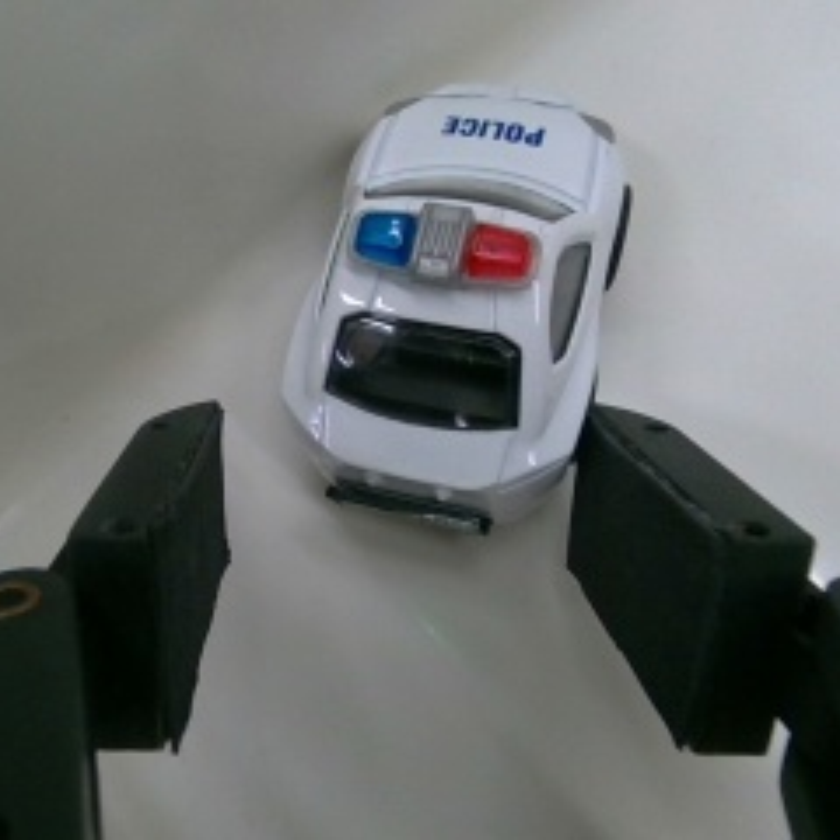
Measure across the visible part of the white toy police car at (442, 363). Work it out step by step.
Physical span ≈ 5.5 cm
Edges: (409, 511), (504, 91)
Apparent span = √((504 − 409)² + (511 − 91)²) = 431 px
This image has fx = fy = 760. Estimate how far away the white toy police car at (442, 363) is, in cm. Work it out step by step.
Depth = focal length × physical span ÷ apparent span = 760 × 5.5 ÷ 431 = 9.7 cm
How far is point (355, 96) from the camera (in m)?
0.120
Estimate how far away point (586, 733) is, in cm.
11.1
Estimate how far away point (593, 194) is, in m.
0.091
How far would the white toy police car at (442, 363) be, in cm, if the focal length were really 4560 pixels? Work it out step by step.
Depth = focal length × physical span ÷ apparent span = 4560 × 5.5 ÷ 431 = 58.2 cm
